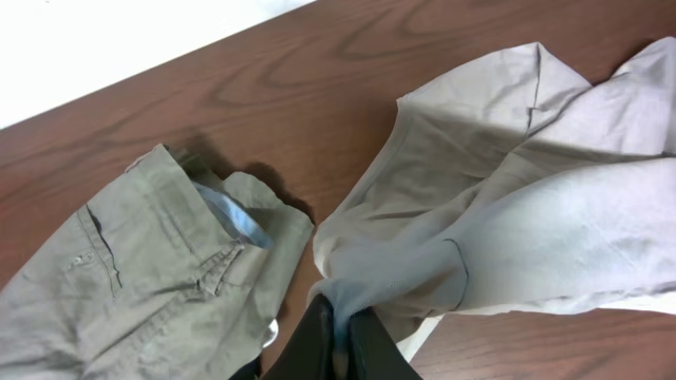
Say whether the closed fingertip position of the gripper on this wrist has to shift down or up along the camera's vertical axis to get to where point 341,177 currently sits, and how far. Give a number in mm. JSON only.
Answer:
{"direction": "up", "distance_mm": 49}

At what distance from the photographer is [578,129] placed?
35.7 centimetres

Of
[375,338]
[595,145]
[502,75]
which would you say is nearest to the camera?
[375,338]

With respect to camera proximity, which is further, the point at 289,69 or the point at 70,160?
the point at 70,160

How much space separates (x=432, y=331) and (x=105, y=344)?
0.31 m

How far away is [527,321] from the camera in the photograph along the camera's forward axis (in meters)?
0.34

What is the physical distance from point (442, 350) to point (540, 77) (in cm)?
31.7

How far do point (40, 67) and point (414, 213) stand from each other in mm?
576

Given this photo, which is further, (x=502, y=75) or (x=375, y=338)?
(x=502, y=75)

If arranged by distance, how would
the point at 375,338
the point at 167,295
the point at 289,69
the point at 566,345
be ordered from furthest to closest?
the point at 289,69
the point at 566,345
the point at 167,295
the point at 375,338

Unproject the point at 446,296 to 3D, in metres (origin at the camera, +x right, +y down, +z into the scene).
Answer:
(0.087, 0.087, 0.281)

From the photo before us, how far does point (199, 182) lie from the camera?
43.1 cm

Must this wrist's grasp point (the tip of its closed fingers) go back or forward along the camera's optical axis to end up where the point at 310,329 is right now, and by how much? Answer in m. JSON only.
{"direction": "back", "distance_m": 0.025}

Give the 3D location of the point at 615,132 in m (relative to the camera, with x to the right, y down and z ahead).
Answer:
(0.285, -0.060, 0.351)

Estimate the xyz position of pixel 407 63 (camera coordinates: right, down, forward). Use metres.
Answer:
(0.087, -0.165, 0.446)

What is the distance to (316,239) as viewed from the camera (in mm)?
386

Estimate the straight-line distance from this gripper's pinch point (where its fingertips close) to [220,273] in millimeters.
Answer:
223

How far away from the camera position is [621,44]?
0.39 metres

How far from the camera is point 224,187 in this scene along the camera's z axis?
1.299 ft

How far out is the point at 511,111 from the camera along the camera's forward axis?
381mm

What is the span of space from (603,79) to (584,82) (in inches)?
1.02

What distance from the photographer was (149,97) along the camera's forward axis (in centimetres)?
53.4

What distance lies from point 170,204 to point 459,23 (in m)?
0.41

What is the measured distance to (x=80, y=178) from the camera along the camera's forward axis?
0.52 meters

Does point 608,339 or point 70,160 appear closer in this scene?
point 608,339

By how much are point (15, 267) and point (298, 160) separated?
1.490 ft

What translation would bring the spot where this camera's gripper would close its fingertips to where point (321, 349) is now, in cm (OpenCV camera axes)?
(-0.3, -0.4, -3.1)
